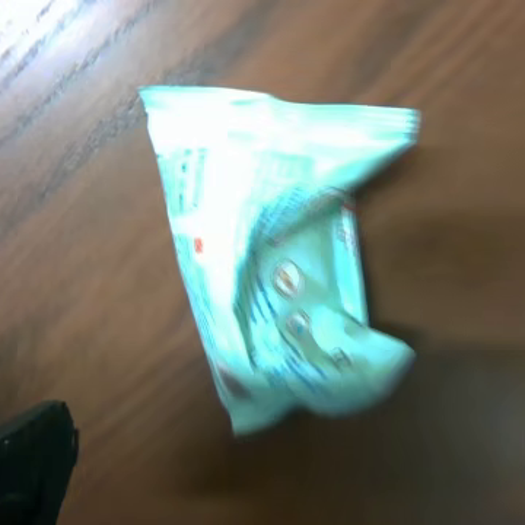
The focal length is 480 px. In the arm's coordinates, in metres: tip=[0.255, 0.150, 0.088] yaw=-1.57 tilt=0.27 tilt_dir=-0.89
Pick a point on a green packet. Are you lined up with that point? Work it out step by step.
Green packet: at (266, 159)
Going straight down, the gripper lands at: (260, 322)
Gap right in the image: about 0.002 m
Gap up in the image: about 0.050 m
Image right, in the arm's axes = (cos(yaw), sin(yaw)) = (cos(-1.57), sin(-1.57)) = (0.001, -1.000)
Image up, in the arm's axes = (-sin(yaw), cos(yaw)) = (1.000, 0.001)
Move = gap right * image right + gap up * image up = 0.002 * (0.001, -1.000) + 0.050 * (1.000, 0.001) = (0.050, -0.002) m
New position = tip + move = (0.255, 0.150) + (0.050, -0.002) = (0.305, 0.148) m
Distance to move = sqrt(0.050^2 + (-0.002)^2) = 0.050 m
Lined up (within 0.02 m)? 0.050 >= 0.02, so no
